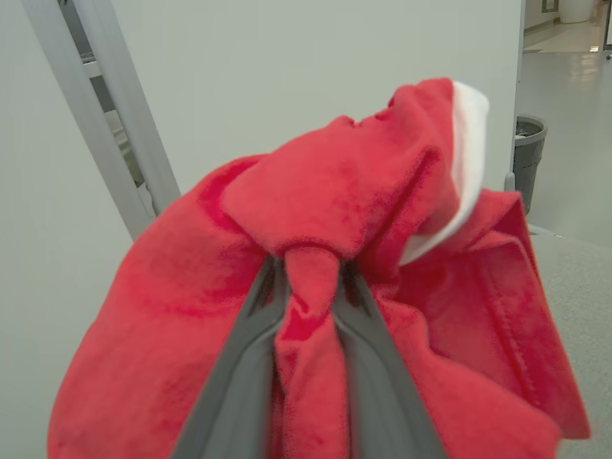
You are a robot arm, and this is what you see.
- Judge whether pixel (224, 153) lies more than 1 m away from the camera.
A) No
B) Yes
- A
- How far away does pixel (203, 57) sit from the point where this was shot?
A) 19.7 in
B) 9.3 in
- A
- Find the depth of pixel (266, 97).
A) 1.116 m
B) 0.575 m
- B
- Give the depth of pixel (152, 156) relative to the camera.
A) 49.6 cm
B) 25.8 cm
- A
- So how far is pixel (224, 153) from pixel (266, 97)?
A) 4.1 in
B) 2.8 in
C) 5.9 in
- A
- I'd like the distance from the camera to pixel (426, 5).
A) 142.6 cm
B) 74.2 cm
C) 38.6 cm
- B
